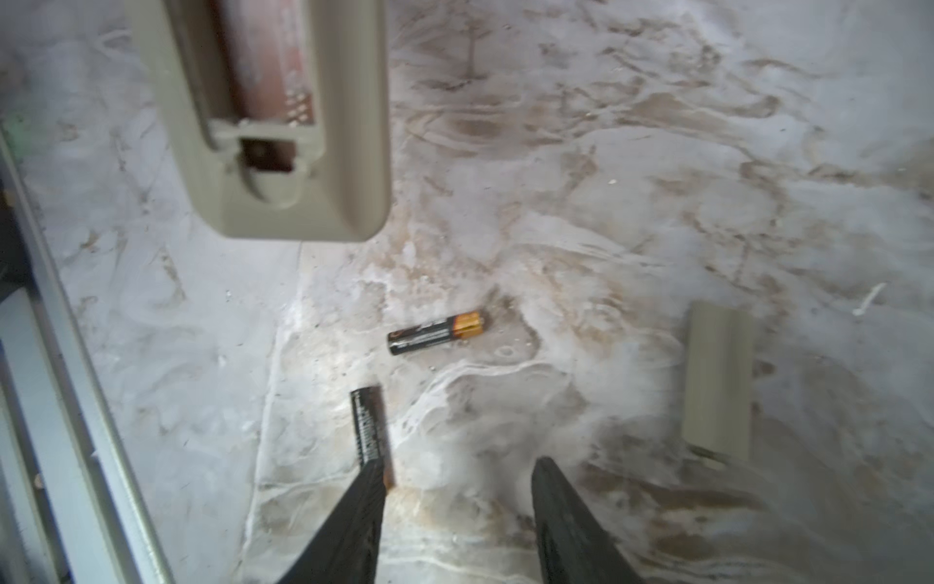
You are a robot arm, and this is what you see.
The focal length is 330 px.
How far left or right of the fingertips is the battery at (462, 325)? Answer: 0.3cm to the right.
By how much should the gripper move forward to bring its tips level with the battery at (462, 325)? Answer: 6.0cm.
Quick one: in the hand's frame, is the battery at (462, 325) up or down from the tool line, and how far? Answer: 0.9cm up.
